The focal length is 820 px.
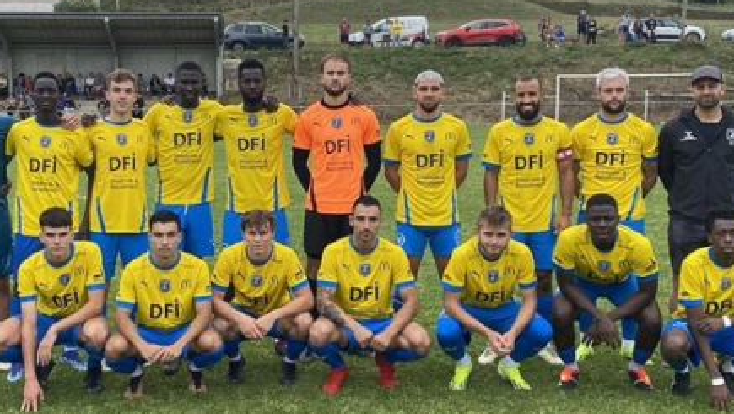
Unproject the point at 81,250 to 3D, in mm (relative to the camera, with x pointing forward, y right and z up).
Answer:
(4928, -1765, -276)

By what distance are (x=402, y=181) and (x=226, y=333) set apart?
177cm

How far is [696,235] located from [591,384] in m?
1.28

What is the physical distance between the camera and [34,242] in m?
5.35

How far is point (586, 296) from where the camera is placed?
215 inches

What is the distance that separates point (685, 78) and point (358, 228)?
29.0 metres

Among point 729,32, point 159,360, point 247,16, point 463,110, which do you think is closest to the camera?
point 159,360

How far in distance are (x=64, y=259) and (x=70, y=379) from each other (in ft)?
2.80

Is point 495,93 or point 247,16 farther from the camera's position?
point 247,16

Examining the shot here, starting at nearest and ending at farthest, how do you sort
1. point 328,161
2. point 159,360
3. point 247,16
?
point 159,360, point 328,161, point 247,16

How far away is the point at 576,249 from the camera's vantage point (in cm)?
547

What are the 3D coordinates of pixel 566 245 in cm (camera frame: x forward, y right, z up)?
(550, 126, -24)

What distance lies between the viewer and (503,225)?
5064 mm

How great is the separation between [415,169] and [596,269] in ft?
4.48

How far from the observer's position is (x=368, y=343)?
197 inches

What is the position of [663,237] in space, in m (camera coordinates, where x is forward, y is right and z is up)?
(10.38, 3.52, -0.34)

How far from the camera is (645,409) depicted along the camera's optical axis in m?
4.94

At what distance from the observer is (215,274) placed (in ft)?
17.4

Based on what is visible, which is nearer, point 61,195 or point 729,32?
point 61,195

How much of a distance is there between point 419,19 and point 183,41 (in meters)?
12.6

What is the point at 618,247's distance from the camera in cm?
541

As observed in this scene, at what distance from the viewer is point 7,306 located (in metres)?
5.52

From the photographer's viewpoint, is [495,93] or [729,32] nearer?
[495,93]
